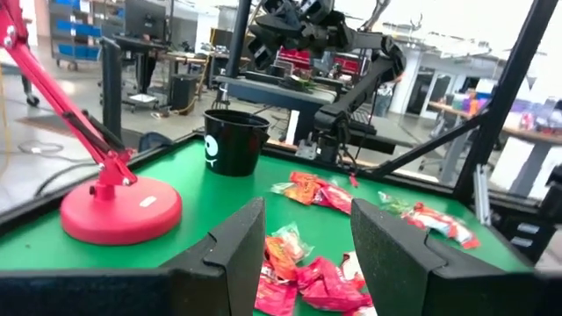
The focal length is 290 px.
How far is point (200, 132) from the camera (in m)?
0.796
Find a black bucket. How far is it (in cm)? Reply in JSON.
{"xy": [237, 137], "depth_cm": 56.0}
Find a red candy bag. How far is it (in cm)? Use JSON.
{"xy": [276, 298], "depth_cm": 30.4}
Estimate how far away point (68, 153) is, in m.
2.452
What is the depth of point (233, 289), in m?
0.061
